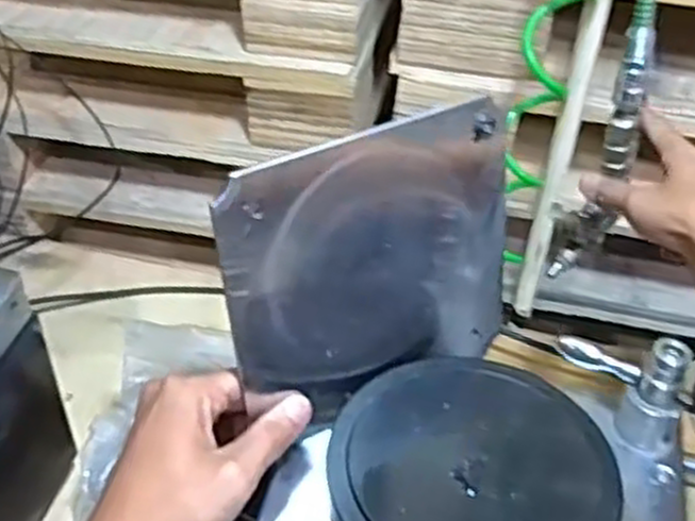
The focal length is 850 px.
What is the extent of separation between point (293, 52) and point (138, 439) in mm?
546

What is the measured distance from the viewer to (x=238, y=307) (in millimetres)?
416

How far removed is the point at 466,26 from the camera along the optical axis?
0.775m

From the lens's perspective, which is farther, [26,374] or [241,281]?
[26,374]

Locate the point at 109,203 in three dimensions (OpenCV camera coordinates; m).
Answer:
(-0.309, -0.074, 1.089)

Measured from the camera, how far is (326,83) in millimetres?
908

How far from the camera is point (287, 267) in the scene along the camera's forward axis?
0.425 m

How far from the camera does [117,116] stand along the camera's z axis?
3.243 feet

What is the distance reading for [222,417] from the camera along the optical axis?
1.489 feet

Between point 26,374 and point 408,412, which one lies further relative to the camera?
point 26,374

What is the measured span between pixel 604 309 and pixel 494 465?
57.1cm

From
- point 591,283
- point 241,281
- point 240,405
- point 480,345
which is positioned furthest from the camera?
point 591,283

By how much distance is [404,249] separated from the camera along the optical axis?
46.6cm

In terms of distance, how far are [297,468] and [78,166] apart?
2.724 ft

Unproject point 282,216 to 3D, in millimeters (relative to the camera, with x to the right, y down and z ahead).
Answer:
(-32, -21, 411)

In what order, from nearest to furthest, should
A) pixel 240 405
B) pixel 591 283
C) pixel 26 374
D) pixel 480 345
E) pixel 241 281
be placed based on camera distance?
1. pixel 241 281
2. pixel 240 405
3. pixel 480 345
4. pixel 26 374
5. pixel 591 283

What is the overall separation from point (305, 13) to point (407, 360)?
46.6 cm

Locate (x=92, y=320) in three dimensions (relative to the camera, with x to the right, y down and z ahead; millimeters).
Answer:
(-271, 64, 890)

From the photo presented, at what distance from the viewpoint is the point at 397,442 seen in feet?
1.469

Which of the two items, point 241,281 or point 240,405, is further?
point 240,405

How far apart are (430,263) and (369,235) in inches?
1.93

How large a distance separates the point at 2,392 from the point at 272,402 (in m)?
0.294

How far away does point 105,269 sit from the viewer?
37.38 inches
